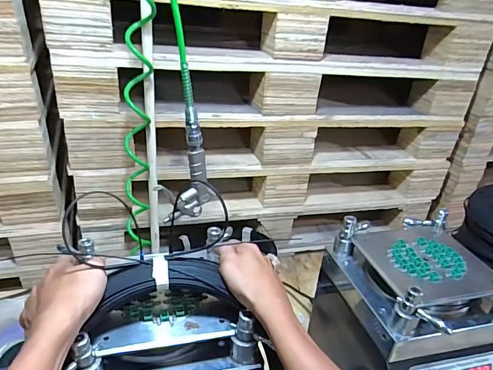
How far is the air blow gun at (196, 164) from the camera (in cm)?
62.4
